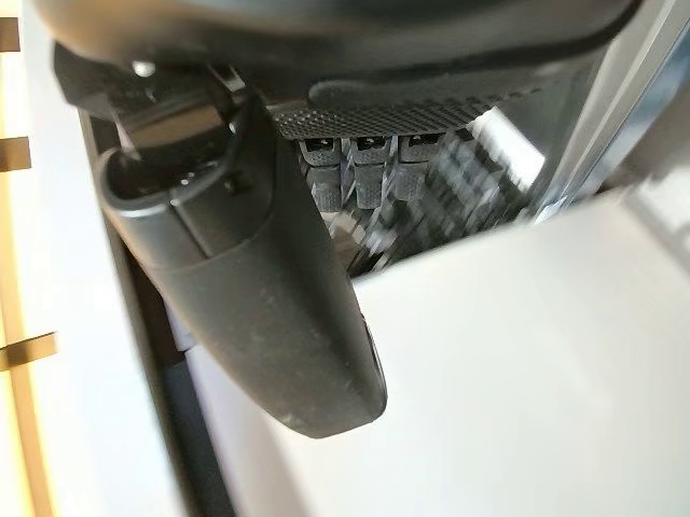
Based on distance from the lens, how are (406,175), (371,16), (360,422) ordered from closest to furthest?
(371,16) → (360,422) → (406,175)

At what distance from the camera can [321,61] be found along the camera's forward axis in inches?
1.91

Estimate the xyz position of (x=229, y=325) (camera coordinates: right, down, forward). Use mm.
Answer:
(-23, 11, 65)

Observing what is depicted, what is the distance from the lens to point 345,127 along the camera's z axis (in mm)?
78

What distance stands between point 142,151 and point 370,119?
4.6 cm

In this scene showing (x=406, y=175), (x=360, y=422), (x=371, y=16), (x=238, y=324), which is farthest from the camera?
(x=406, y=175)

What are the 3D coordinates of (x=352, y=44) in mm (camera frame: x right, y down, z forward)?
(1, -31, 46)

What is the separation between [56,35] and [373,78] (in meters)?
0.045

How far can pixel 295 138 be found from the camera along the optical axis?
0.305 ft

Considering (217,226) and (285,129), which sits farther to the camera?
(285,129)

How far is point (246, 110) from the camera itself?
51 mm

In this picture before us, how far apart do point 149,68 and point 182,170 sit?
0.014 m

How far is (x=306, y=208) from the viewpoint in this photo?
0.063 meters

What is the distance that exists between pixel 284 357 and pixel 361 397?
0.031 m

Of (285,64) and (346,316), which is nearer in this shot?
(285,64)

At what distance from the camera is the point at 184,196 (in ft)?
0.163

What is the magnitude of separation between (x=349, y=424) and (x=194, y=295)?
0.201 ft

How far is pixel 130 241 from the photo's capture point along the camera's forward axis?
0.184ft

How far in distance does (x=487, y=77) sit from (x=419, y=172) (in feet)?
0.332

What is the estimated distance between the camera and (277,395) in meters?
0.081

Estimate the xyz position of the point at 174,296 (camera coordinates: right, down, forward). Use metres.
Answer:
(-0.033, 0.005, 0.062)

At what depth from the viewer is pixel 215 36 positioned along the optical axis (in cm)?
4.3

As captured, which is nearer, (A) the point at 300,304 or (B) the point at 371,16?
(B) the point at 371,16
